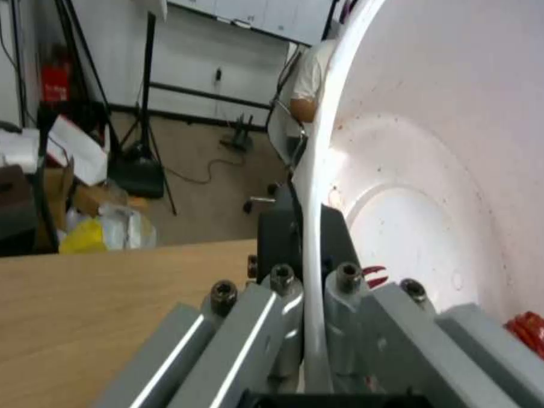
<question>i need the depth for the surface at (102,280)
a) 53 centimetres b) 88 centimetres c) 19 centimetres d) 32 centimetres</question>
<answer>a</answer>
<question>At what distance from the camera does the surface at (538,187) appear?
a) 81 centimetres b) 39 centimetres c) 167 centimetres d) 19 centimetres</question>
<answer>d</answer>
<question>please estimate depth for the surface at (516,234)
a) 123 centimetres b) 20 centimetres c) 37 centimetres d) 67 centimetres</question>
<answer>b</answer>
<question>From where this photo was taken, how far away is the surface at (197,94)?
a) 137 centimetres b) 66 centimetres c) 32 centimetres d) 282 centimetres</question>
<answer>d</answer>
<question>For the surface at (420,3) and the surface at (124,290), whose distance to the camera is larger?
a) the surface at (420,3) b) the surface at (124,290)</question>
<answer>b</answer>
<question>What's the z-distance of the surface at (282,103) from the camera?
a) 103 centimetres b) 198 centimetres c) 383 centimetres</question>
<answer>b</answer>
